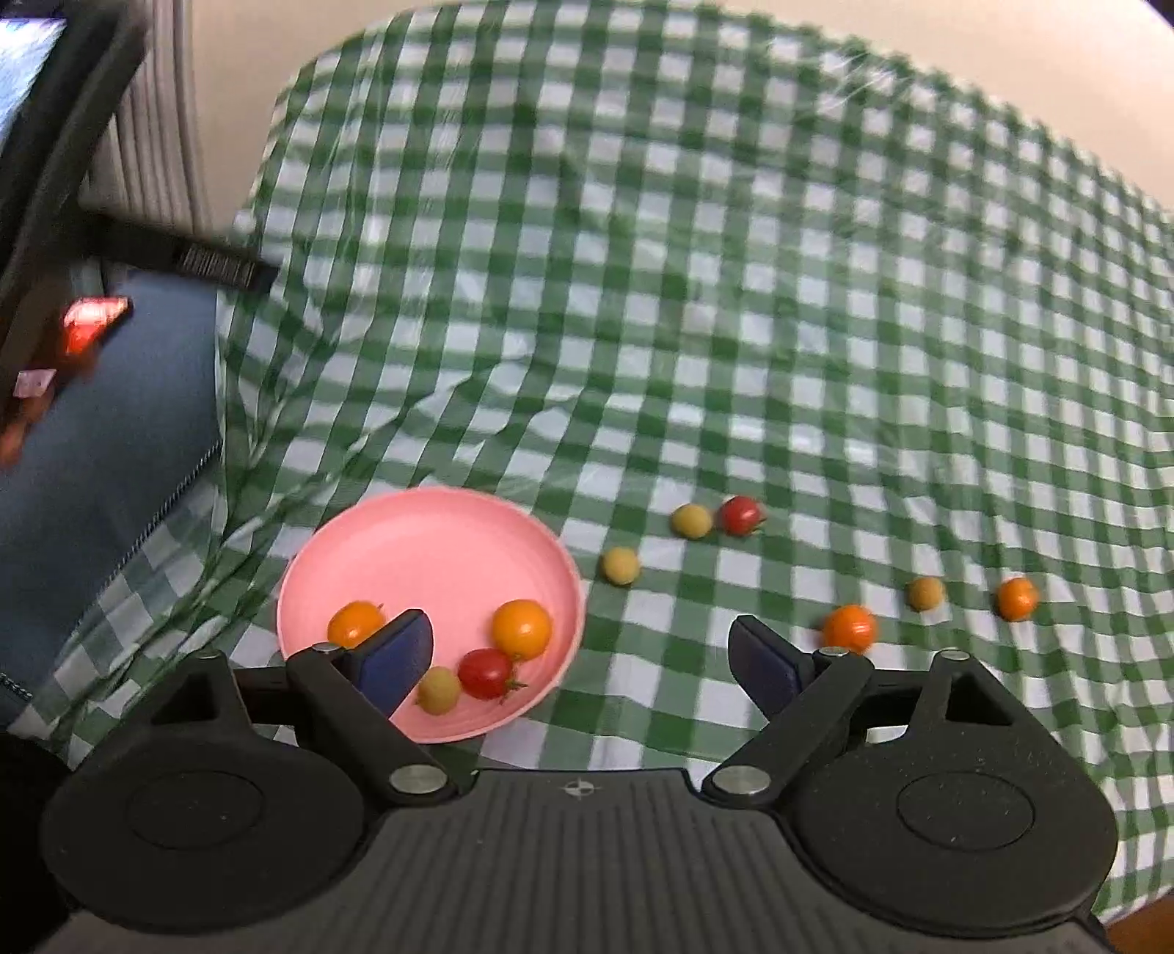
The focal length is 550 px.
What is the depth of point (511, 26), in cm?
45.3
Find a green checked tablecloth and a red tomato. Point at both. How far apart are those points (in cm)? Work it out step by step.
Green checked tablecloth: at (734, 294), depth: about 53.5 cm
Red tomato: at (486, 672), depth: about 29.8 cm
Gap in the image plane: about 37.7 cm
Depth gap = 53.5 - 29.8 = 23.7 cm
Distance = sqrt(gap in the image plane^2 + depth gap^2) = sqrt(37.7^2 + 23.7^2) = 44.5 cm
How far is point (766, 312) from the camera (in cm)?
53.3
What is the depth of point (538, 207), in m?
0.531
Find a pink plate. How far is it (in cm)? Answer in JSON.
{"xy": [412, 529], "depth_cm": 38.9}
